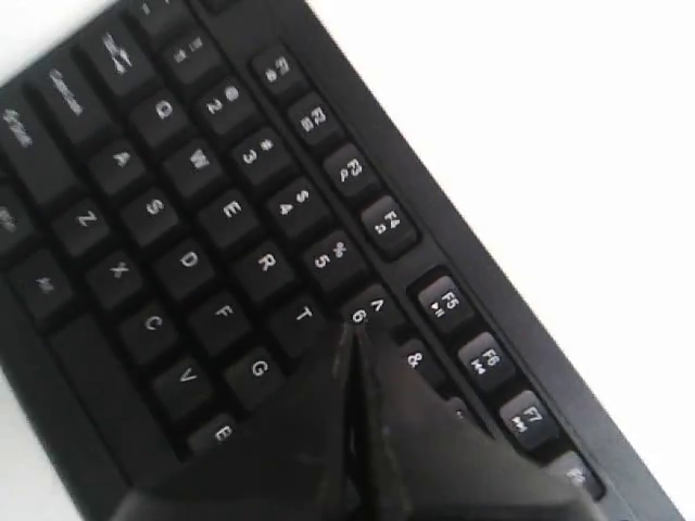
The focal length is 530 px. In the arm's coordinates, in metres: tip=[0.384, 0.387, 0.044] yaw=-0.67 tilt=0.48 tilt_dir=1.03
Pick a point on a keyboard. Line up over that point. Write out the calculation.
Keyboard: at (213, 195)
Where the gripper would land: (356, 372)
Error right in the image ~ -0.043 m
Error up in the image ~ 0.050 m
Image right, in the arm's axes = (cos(yaw), sin(yaw)) = (cos(-0.67), sin(-0.67)) = (0.784, -0.621)
Image up, in the arm's axes = (-sin(yaw), cos(yaw)) = (0.621, 0.784)
Move = error right * image right + error up * image up = -0.043 * (0.784, -0.621) + 0.050 * (0.621, 0.784) = (-0.003, 0.066) m
Goal = tip + move = (0.384, 0.387) + (-0.003, 0.066) = (0.381, 0.453) m
Length of the move = sqrt((-0.003)**2 + 0.066**2) = 0.066 m
Already lined up (within 0.02 m)? 0.066 >= 0.02, so no
